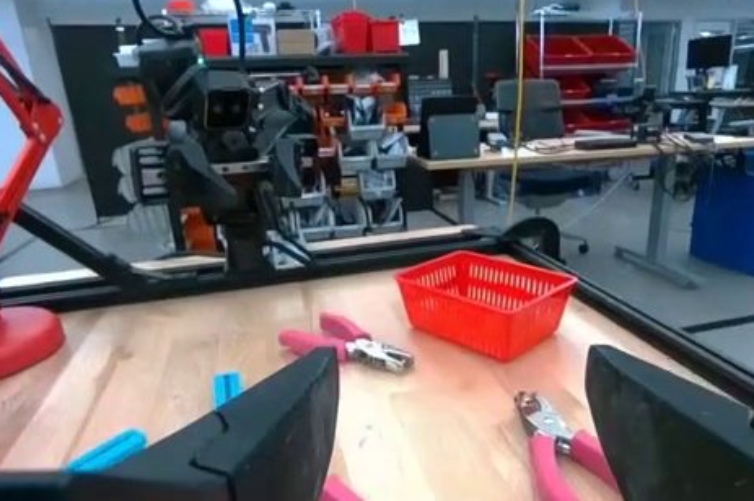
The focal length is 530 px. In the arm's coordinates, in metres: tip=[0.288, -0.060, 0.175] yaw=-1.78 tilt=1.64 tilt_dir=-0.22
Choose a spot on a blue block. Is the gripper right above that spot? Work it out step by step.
Blue block: at (225, 381)
Going straight down, the gripper lands: below the picture
Gap right in the picture: about -0.176 m
Gap up in the picture: about 0.304 m
Picture right, in the arm's axes = (cos(yaw), sin(yaw)) = (cos(-1.78), sin(-1.78)) = (-0.208, -0.978)
Picture up, in the arm's axes = (-sin(yaw), cos(yaw)) = (0.978, -0.208)
Move = gap right * picture right + gap up * picture up = -0.176 * (-0.208, -0.978) + 0.304 * (0.978, -0.208) = (0.334, 0.109) m
Target = tip + move = (0.288, -0.060) + (0.334, 0.109) = (0.622, 0.049) m
Length of the move = sqrt(0.334^2 + 0.109^2) = 0.351 m
Lined up (within 0.02 m)? 0.351 >= 0.02, so no
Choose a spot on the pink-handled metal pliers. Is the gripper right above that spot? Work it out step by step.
Pink-handled metal pliers: at (349, 339)
Going straight down, the gripper lands: below the picture
Gap right in the picture: about -0.079 m
Gap up in the picture: about 0.377 m
Picture right, in the arm's axes = (cos(yaw), sin(yaw)) = (cos(-1.78), sin(-1.78)) = (-0.208, -0.978)
Picture up, in the arm's axes = (-sin(yaw), cos(yaw)) = (0.978, -0.208)
Move = gap right * picture right + gap up * picture up = -0.079 * (-0.208, -0.978) + 0.377 * (0.978, -0.208) = (0.385, -0.001) m
Target = tip + move = (0.288, -0.060) + (0.385, -0.001) = (0.673, -0.061) m
Length of the move = sqrt(0.385^2 + (-0.001)^2) = 0.385 m
Lined up (within 0.02 m)? 0.385 >= 0.02, so no
